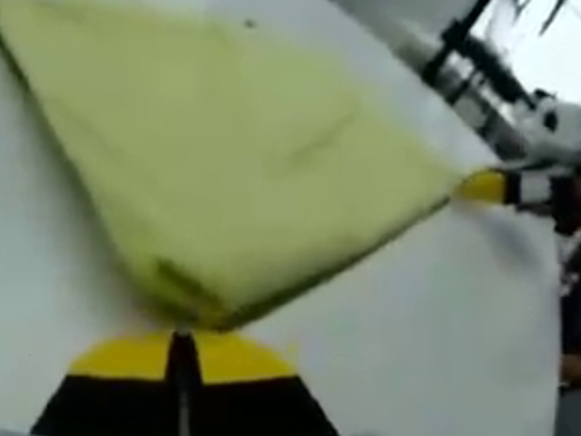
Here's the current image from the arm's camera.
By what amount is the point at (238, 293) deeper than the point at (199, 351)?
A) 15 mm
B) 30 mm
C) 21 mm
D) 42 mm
D

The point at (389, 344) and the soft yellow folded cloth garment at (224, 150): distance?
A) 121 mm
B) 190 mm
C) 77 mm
A

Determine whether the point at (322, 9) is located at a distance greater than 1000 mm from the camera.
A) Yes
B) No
B

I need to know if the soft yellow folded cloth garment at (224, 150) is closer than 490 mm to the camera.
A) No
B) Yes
B

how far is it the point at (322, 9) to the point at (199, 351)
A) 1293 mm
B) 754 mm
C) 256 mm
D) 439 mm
B

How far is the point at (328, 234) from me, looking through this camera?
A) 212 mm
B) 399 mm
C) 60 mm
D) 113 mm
A

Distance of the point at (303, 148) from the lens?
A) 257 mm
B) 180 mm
A

